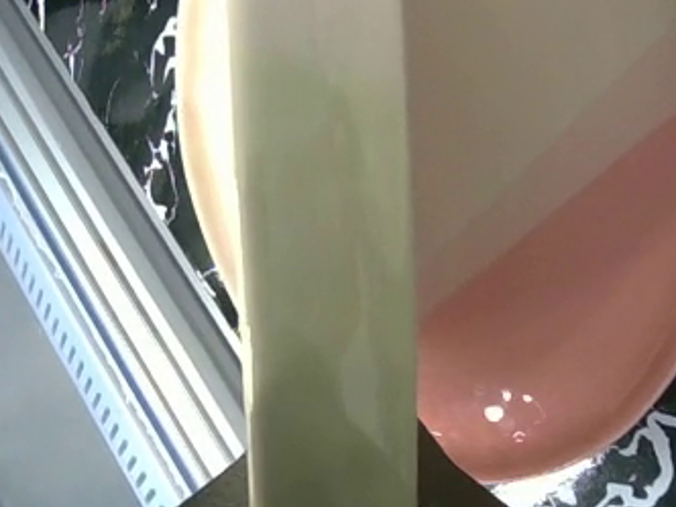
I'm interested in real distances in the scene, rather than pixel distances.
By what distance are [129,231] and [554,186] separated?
24.9 centimetres

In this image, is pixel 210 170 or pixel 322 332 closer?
pixel 322 332

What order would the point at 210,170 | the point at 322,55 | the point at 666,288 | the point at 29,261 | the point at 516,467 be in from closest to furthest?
the point at 322,55, the point at 666,288, the point at 516,467, the point at 210,170, the point at 29,261

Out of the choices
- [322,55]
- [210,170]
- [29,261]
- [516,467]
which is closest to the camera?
[322,55]

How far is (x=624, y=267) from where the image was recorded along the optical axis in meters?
0.193

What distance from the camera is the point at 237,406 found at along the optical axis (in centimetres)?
35.8

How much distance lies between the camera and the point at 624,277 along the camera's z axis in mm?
193

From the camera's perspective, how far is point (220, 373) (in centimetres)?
36.4

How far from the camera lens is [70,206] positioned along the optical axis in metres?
0.436

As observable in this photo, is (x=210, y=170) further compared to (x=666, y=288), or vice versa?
(x=210, y=170)

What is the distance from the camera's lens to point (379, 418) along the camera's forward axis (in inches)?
3.07

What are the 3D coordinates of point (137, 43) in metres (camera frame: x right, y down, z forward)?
(-0.085, -0.089, 0.348)

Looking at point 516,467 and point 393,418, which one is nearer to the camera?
point 393,418

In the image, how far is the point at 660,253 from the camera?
7.24 inches

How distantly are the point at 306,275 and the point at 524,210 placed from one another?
147 mm

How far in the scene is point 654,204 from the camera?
0.601 ft

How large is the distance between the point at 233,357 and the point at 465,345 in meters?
0.146

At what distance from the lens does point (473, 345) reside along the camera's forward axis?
0.236 metres

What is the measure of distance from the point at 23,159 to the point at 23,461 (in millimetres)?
260

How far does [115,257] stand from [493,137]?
9.93 inches

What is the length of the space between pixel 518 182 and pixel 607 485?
3.55 inches

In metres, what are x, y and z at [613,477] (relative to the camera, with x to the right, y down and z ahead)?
(0.078, 0.063, 0.219)

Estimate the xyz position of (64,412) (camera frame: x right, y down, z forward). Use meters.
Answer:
(-0.178, 0.104, 0.515)
